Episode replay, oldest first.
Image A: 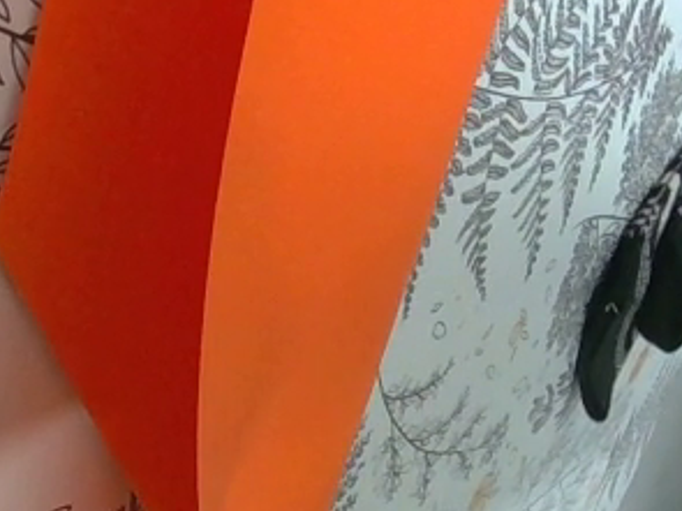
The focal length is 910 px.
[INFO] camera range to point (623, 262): 12.8 inches
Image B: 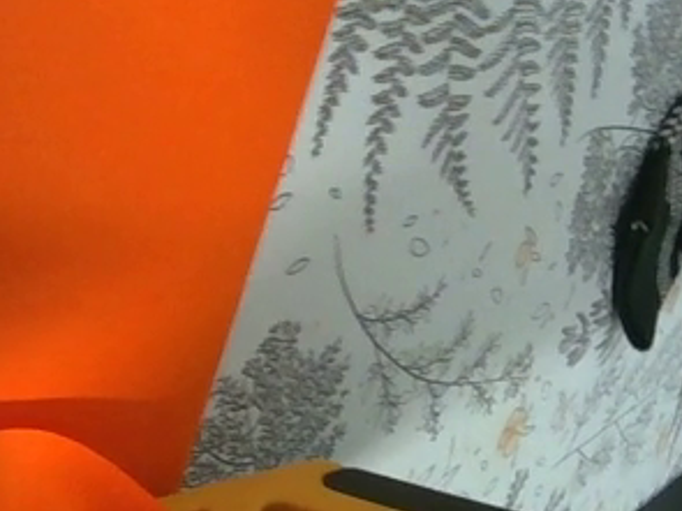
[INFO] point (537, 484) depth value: 13.1 inches
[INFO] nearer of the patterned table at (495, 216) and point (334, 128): Point (334, 128)
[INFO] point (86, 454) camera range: 5.0 inches
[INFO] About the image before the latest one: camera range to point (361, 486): 8.2 inches
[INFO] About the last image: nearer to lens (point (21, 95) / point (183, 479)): Point (21, 95)
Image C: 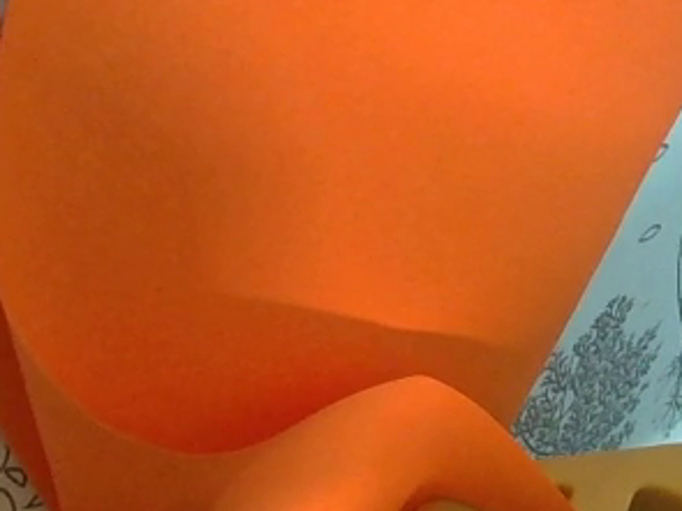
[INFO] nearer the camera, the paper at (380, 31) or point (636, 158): The paper at (380, 31)
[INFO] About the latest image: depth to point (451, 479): 4.8 inches
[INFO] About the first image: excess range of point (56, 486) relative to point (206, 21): 1.6 inches
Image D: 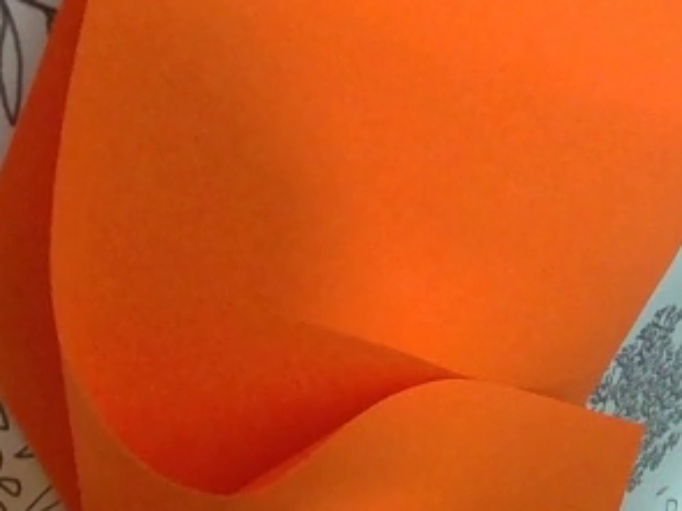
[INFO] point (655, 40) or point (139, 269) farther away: Point (655, 40)
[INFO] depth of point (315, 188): 3.0 inches
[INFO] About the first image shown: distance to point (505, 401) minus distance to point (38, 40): 7.8 inches
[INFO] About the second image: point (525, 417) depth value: 11.7 inches
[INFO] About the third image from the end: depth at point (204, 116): 5.1 inches
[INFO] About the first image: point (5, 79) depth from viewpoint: 3.3 inches
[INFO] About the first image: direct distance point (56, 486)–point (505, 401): 7.5 inches
